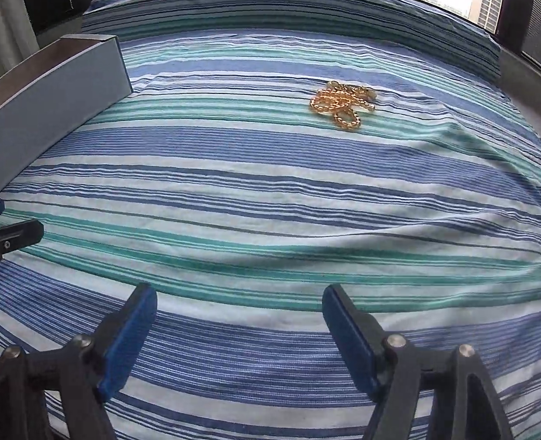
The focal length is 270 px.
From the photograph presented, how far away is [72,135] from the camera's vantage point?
0.282 m

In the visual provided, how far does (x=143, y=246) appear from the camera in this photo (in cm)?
19.4

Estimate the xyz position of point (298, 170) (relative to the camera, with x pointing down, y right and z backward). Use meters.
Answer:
(-0.046, 0.027, -0.244)

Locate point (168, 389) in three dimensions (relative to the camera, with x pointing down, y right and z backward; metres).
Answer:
(0.109, -0.061, -0.136)

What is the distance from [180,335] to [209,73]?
1.204 ft

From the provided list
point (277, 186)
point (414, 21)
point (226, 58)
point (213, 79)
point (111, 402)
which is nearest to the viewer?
point (111, 402)

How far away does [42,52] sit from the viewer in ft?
1.075

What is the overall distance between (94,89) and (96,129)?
6.3cm

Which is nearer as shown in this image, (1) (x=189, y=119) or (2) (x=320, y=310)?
(2) (x=320, y=310)

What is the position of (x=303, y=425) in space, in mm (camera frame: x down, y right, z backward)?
(126, 24, -129)

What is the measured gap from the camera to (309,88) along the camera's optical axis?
337mm

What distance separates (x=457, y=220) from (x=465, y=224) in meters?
0.011

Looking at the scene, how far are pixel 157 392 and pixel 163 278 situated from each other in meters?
0.084

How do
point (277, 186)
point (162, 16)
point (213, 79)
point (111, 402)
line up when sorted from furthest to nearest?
point (162, 16) > point (213, 79) > point (277, 186) > point (111, 402)

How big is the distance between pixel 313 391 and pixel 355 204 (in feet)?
0.496

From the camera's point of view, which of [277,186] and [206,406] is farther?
[277,186]

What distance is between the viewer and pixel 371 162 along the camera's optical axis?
0.255 metres

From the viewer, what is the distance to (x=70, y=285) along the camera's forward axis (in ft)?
0.548

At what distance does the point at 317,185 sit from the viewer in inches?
9.26

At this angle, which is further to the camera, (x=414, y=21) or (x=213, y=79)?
(x=414, y=21)

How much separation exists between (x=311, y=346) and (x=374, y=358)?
95mm

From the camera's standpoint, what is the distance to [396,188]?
235 mm

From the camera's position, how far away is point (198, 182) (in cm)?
23.3
